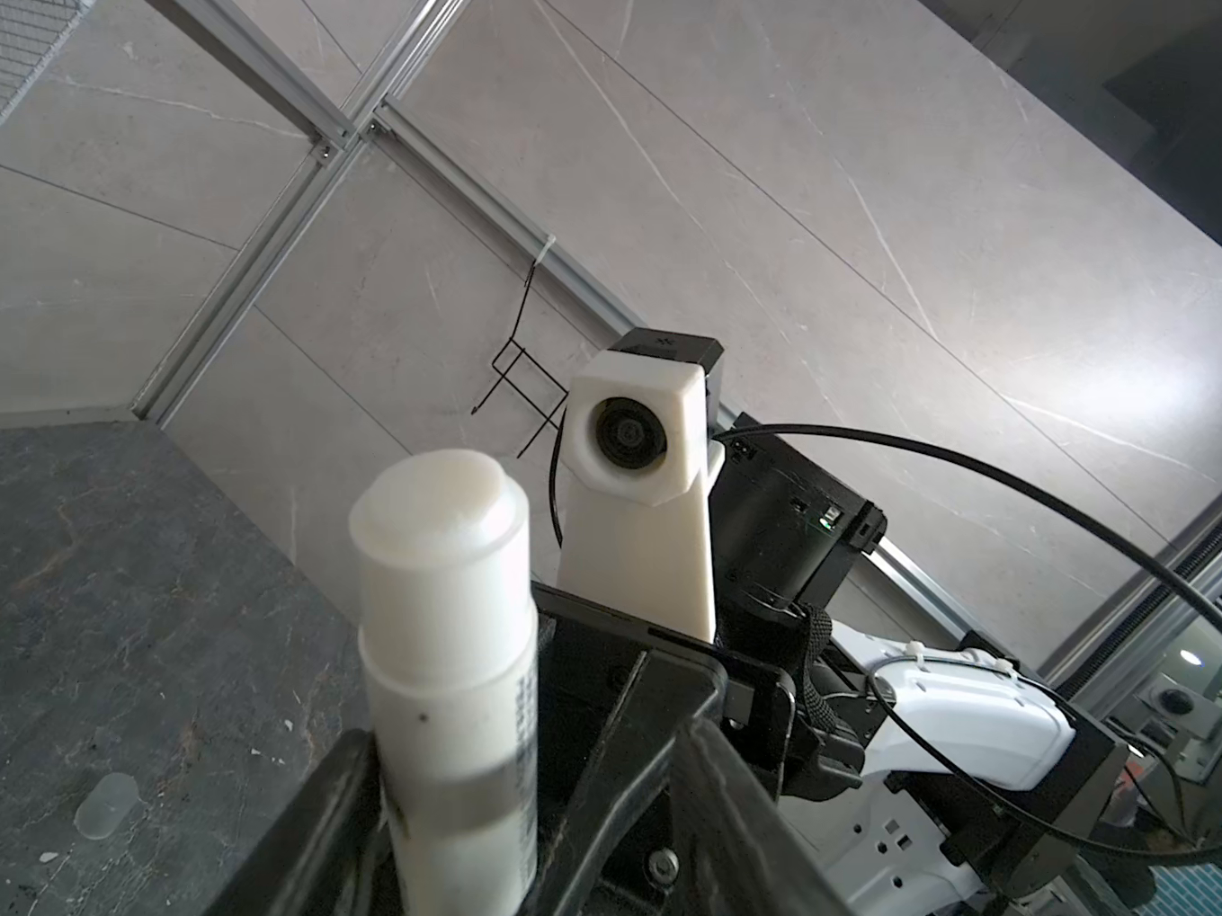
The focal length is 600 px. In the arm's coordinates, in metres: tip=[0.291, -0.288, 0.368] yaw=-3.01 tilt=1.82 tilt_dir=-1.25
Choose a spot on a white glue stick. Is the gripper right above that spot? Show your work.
White glue stick: at (448, 849)
Going straight down, the gripper lands at: (522, 767)
Gap right in the picture ≈ -0.004 m
Gap up in the picture ≈ -0.007 m
Picture right, in the arm's axes = (cos(yaw), sin(yaw)) = (cos(-3.01), sin(-3.01)) = (-0.991, -0.131)
Picture up, in the arm's axes = (-sin(yaw), cos(yaw)) = (0.131, -0.991)
Move = gap right × picture right + gap up × picture up = -0.004 × (-0.991, -0.131) + (-0.007) × (0.131, -0.991) = (0.003, 0.007) m
Target = tip + move = (0.291, -0.288) + (0.003, 0.007) = (0.294, -0.281) m
Distance to move = √(0.003² + 0.007²) = 0.008 m
Lined up (within 0.02 m)? 0.008 < 0.02, so yes
